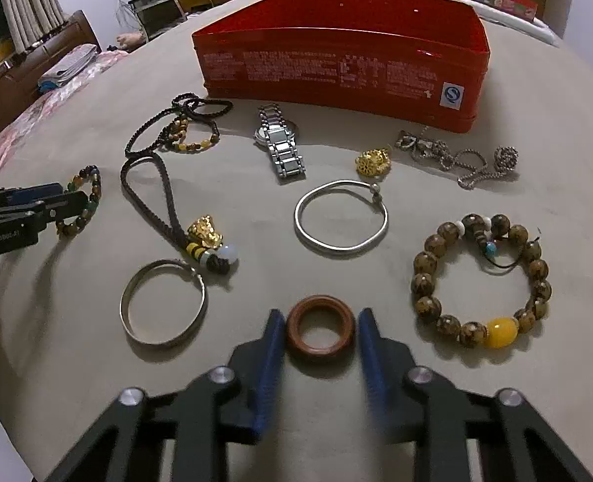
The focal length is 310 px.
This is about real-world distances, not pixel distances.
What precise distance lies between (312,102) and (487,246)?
173 mm

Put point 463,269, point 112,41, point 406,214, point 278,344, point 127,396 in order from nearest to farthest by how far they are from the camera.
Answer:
point 127,396 < point 278,344 < point 463,269 < point 406,214 < point 112,41

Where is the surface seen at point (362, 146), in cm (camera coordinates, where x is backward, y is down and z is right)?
(-19.2, -6.3, 4.3)

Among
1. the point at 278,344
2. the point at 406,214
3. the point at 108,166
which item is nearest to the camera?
the point at 278,344

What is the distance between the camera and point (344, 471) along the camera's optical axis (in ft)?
0.289

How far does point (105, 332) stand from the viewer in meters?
0.134

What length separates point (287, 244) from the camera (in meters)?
0.152

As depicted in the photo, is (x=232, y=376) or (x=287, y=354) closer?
(x=232, y=376)

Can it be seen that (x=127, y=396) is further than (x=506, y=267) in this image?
No

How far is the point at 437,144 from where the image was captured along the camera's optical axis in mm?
178

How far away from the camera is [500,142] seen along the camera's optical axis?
0.605 feet

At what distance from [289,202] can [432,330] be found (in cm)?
10.0

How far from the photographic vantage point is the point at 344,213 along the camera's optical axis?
15.9 centimetres

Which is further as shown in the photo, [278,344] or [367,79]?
[367,79]

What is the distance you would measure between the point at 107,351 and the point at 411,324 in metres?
0.149

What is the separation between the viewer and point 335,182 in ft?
0.557

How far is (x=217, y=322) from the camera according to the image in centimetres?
13.1

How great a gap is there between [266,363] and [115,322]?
100mm

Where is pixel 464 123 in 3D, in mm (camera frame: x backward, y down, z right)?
(-186, -87, 121)

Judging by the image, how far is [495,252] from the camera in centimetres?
13.2

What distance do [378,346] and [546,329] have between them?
93 millimetres

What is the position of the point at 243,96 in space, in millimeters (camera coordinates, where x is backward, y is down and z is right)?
(-250, -130, -49)

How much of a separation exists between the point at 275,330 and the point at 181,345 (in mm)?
51
